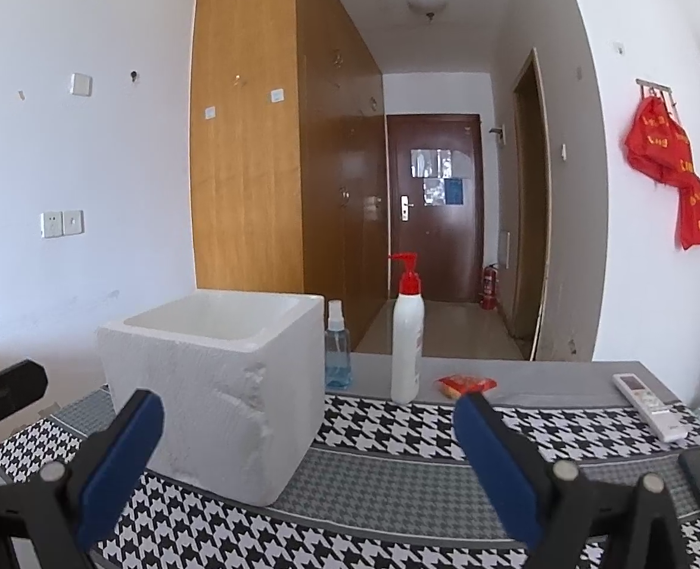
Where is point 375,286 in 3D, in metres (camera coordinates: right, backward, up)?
(0.235, -3.340, -0.016)

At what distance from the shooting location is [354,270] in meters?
2.514

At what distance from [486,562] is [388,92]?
13.714 feet

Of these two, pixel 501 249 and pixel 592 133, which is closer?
pixel 592 133

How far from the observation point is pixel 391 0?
2.053 meters

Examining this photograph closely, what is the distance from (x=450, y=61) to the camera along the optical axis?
3147 mm

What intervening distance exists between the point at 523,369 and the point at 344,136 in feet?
6.409

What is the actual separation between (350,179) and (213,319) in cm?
204.5

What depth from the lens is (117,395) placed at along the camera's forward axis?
288 millimetres

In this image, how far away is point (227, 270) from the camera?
1676mm

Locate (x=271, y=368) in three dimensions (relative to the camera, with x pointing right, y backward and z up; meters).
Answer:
(-0.059, -0.267, -0.064)

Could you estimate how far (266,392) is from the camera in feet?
0.851

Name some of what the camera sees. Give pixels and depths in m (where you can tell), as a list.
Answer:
- white remote (650, 407)
- small red soft packet (465, 384)
- blue spray bottle (337, 353): 0.518 m
- white pump bottle (407, 338): 0.456 m

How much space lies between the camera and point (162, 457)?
0.957ft

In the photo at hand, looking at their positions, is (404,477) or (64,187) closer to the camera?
(404,477)

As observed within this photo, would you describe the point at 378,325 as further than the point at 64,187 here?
Yes

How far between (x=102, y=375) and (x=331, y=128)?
5.467 feet

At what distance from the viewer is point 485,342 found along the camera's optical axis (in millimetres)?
2730
